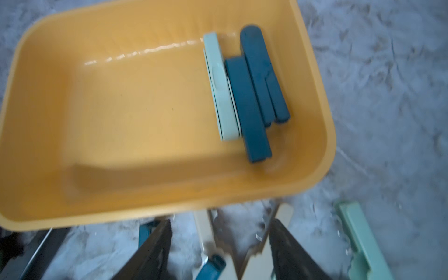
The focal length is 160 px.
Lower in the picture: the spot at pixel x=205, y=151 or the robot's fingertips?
The robot's fingertips.
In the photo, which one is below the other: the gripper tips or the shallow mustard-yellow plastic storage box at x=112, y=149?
The gripper tips.
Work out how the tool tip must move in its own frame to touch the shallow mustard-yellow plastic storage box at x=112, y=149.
Left by 16.3 cm; down by 2.9 cm; forward by 13.9 cm.
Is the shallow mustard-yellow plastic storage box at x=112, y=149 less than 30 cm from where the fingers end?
Yes.
